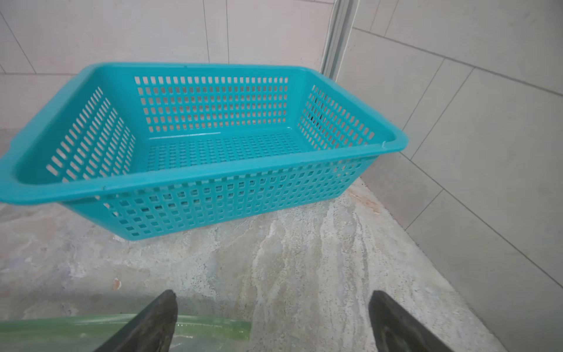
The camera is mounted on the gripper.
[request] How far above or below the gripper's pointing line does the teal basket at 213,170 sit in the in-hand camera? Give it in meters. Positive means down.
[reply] -0.030
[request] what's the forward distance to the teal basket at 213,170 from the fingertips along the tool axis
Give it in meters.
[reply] 0.078
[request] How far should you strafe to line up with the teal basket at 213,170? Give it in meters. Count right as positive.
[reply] -0.047
